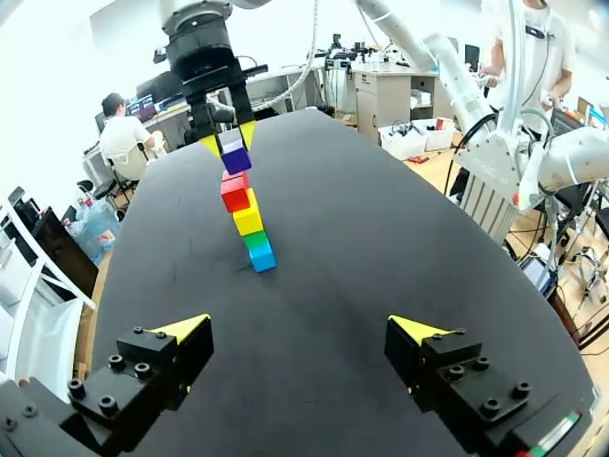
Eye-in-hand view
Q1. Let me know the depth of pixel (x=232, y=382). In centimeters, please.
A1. The depth is 22.5 cm.

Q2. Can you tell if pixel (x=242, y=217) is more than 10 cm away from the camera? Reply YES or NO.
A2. YES

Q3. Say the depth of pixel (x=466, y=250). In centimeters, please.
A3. It's 30.8 cm away.

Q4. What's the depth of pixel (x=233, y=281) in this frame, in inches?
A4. I'd say 12.9 in.

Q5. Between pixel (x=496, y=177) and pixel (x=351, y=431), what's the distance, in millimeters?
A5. That's roughly 660 mm.

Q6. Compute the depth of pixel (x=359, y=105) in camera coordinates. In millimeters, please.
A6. Somewhere near 2136 mm.

